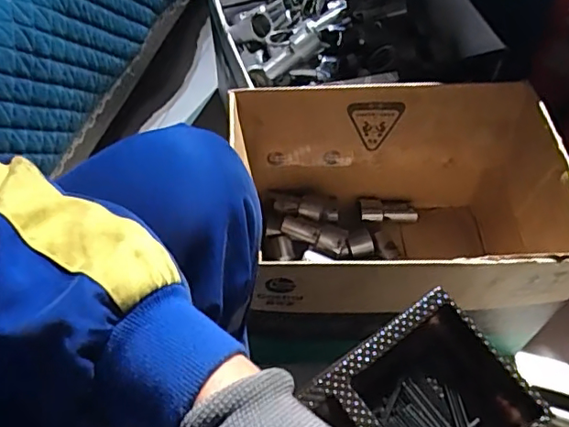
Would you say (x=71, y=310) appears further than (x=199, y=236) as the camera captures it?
No

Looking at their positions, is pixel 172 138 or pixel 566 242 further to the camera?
pixel 566 242

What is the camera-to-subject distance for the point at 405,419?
391 millimetres

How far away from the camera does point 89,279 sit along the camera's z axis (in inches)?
9.18

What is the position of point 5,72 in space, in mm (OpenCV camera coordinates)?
(-308, -156, 601)

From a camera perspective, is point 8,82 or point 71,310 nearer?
point 71,310

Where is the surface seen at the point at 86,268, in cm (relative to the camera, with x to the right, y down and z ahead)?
(-8.7, 2.4, 24.0)

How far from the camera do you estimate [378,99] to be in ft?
2.204

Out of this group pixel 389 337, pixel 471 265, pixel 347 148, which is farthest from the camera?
pixel 347 148

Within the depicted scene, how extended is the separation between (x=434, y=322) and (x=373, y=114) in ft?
1.096

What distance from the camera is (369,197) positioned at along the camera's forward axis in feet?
2.806

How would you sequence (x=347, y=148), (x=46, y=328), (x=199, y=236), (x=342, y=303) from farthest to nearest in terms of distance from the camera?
(x=347, y=148) → (x=342, y=303) → (x=199, y=236) → (x=46, y=328)

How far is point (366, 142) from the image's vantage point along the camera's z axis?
0.718 meters

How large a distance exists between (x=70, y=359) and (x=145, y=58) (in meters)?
0.727

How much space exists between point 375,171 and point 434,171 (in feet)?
0.265

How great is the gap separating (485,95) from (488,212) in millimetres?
243

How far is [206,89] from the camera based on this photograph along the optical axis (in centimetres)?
102.5

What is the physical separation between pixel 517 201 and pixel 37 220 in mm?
594

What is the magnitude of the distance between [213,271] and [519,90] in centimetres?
46.8

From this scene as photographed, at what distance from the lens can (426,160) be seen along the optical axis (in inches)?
29.21

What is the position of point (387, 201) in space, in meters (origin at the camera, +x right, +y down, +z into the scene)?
(0.160, -0.019, 0.865)

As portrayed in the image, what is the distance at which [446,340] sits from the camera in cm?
42.0

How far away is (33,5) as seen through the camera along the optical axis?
620mm
